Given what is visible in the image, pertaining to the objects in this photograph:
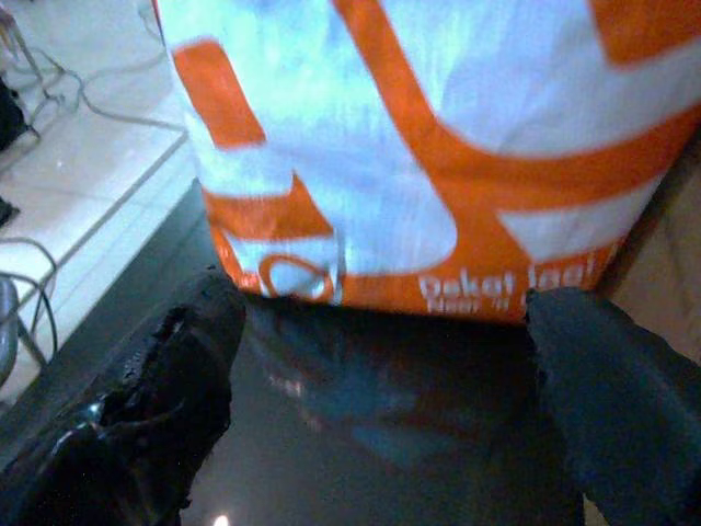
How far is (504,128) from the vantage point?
7.48 inches

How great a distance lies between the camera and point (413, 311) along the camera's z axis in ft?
1.01

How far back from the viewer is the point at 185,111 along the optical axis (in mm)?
263

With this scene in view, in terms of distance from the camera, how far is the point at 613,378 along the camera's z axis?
0.07m

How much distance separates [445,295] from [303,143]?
5.06 inches

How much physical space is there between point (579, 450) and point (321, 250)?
0.697 feet

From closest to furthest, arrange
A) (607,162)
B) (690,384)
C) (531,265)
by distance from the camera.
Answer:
(690,384) < (607,162) < (531,265)

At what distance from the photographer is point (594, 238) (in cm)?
22.9

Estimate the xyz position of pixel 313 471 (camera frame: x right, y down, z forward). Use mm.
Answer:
(-21, 128, 261)

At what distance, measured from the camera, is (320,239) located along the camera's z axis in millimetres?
271

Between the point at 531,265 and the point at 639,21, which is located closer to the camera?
the point at 639,21

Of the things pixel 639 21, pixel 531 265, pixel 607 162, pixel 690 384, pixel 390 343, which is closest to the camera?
pixel 690 384

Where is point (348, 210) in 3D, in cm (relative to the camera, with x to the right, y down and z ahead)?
(0.0, -2.7, 24.9)

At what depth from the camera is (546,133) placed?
0.19 m

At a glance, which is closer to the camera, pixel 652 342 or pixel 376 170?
pixel 652 342

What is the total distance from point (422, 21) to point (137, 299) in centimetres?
30.5

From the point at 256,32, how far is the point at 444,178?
4.38 inches

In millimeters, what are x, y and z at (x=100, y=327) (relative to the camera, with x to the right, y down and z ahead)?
(-196, 54, 345)

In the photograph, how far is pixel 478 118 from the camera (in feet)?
0.62

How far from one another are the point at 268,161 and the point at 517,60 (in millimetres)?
136

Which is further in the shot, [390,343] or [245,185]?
[390,343]

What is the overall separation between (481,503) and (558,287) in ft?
0.43

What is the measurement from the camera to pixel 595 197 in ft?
0.69
